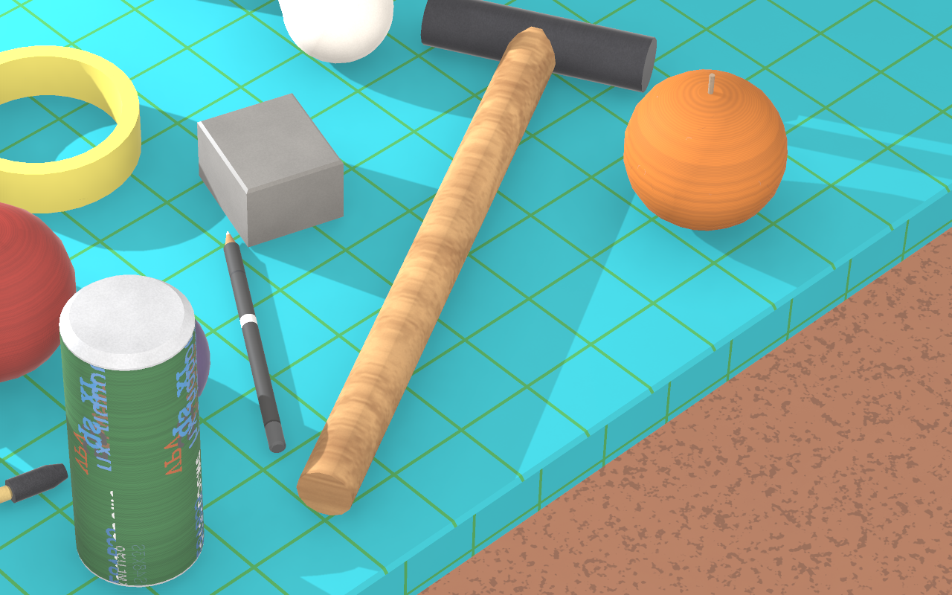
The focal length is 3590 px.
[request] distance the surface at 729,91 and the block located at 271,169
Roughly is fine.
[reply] 0.2 m.
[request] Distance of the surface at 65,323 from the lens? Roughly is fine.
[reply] 1.4 m.
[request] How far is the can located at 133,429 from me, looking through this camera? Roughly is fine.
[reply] 1.4 m.
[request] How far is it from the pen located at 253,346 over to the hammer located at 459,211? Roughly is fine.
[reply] 0.1 m.
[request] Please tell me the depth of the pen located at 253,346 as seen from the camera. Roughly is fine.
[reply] 1.6 m.
